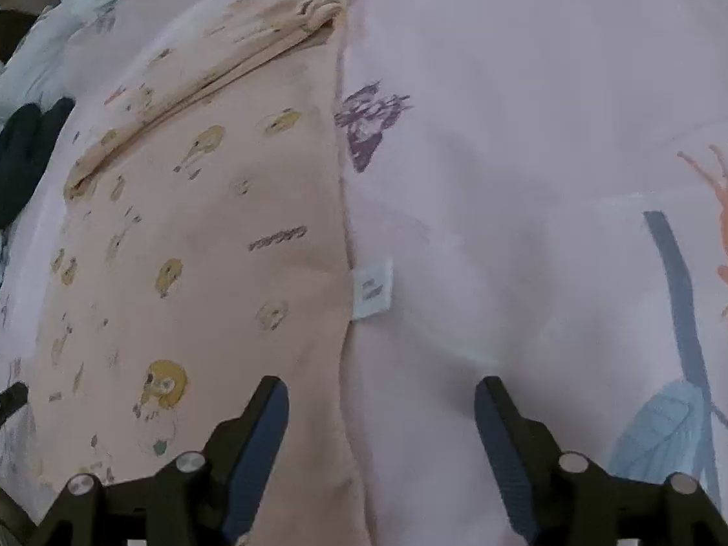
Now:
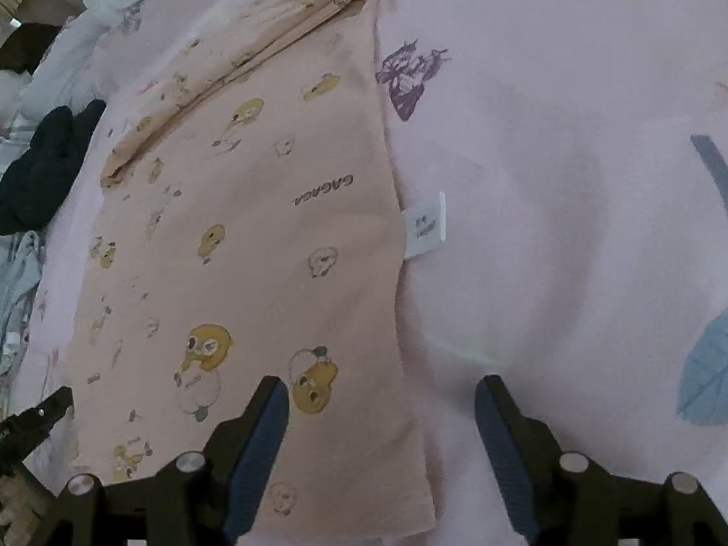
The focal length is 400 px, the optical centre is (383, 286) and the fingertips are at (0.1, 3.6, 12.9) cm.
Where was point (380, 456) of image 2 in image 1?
[323, 507]
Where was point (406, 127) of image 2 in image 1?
[360, 179]
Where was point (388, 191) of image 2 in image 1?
[338, 247]
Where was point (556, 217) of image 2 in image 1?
[499, 289]
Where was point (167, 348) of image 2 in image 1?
[126, 379]
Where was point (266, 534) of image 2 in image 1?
out of view
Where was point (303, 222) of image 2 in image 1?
[256, 271]
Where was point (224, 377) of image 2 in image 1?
[181, 415]
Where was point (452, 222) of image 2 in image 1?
[397, 289]
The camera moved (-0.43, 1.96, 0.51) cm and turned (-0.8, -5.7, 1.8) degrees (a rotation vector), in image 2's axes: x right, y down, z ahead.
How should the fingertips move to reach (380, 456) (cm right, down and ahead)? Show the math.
Same point in image 1: (323, 507)
Lens distortion: too large to triangulate
Depth ≈ 11.6 cm
Right of the camera ≈ -0.1 cm
Down from the camera ≈ 5.3 cm
Offset = (right, down, depth) - fingertips = (-0.1, 5.3, 11.6) - (0.1, 3.6, 12.9) = (-0.2, 1.7, -1.3) cm
Would closing now pinch that exact spot? maybe
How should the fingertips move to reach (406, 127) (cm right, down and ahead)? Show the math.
Same point in image 1: (360, 179)
Lens distortion: too large to triangulate
Depth ≈ 15.8 cm
Right of the camera ≈ 1.0 cm
Down from the camera ≈ -6.6 cm
Offset = (right, down, depth) - fingertips = (1.0, -6.6, 15.8) - (0.1, 3.6, 12.9) = (0.9, -10.2, 2.9) cm
Would closing now pinch that exact spot? no
